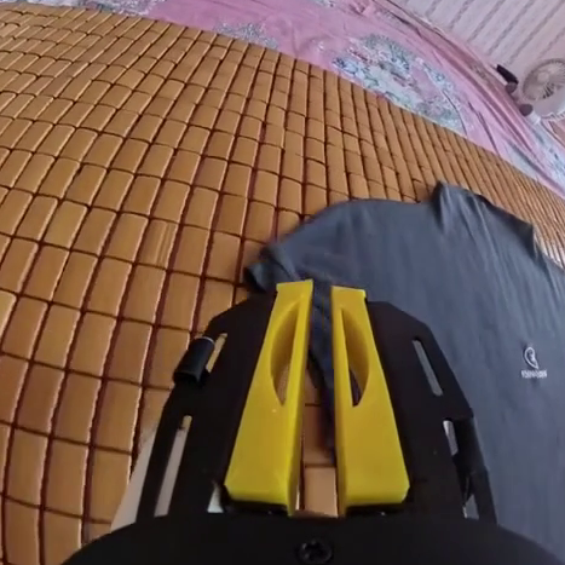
1. Is point (x=39, y=156) at a shallower depth than point (x=501, y=74)? Return a boolean.
true
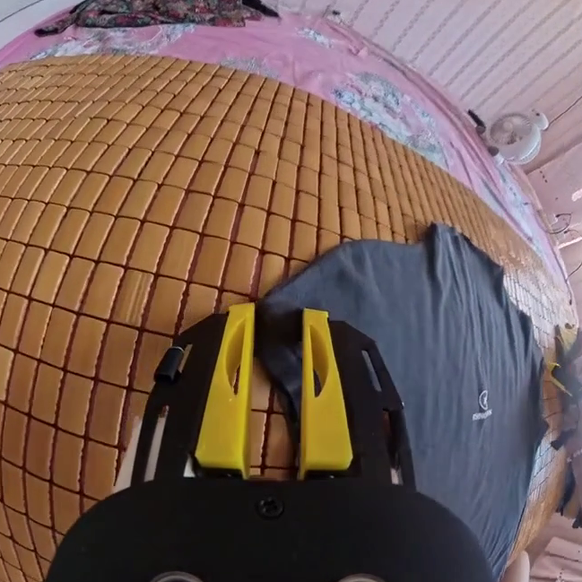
2. Is point (x=273, y=460) at a shallower depth than point (x=471, y=211)? Return a boolean.
true
